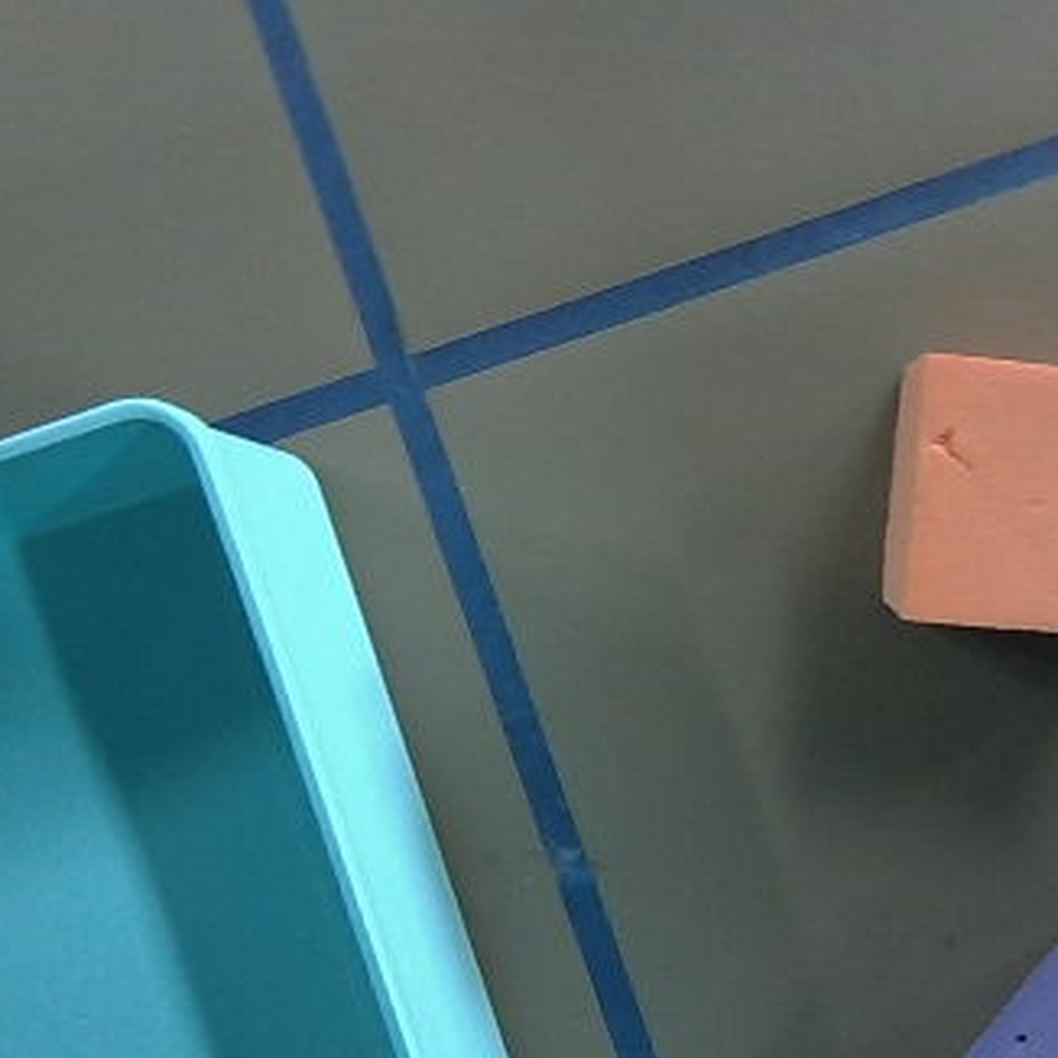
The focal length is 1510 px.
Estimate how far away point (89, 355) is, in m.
0.388
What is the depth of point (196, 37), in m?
0.385
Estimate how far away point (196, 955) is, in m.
0.392
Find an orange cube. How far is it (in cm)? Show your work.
Position in the image: (1043, 478)
Edge pixels: (1030, 628), (1053, 369)
Size in the image = sqrt((1053 - 1030)^2 + (628 - 369)^2) = 260 px
Real size: about 5.8 cm
Distance from the camera = focal length * real size / size in the image = 1510 * 5.8 / 260 = 33.7 cm
